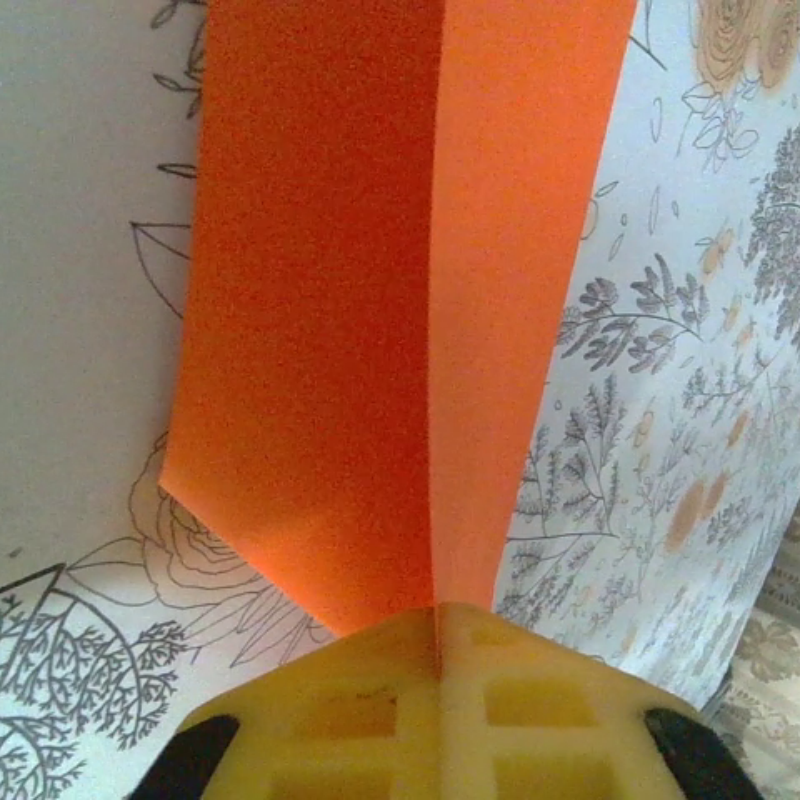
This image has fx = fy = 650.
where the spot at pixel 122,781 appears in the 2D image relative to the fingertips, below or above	below
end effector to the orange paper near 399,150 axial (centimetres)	1.2
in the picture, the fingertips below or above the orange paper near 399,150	below
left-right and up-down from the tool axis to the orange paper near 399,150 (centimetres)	left by 0.5, up by 6.5
